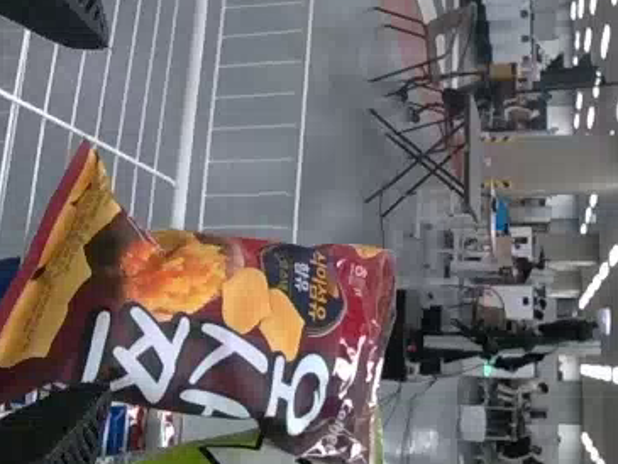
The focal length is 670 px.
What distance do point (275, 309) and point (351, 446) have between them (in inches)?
4.22

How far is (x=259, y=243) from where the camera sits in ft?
1.407

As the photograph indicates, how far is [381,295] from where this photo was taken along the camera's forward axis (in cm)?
48.0

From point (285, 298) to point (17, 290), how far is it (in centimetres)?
14.5

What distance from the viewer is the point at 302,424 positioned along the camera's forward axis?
40.6 cm

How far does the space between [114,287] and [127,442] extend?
5.92 inches

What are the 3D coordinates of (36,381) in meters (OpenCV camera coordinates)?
(-0.133, 0.074, 0.344)

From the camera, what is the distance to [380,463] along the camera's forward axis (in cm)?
44.9

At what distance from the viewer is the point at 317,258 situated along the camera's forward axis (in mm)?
443

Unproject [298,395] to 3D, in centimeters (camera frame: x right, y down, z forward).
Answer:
(-0.5, 9.7, 40.2)

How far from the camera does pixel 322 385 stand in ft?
1.361

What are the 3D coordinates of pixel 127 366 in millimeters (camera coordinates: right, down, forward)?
(-92, 69, 354)

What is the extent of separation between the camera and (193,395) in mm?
374

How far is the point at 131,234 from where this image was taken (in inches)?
14.83

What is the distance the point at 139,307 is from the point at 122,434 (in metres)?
0.138

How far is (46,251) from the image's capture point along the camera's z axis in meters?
0.379
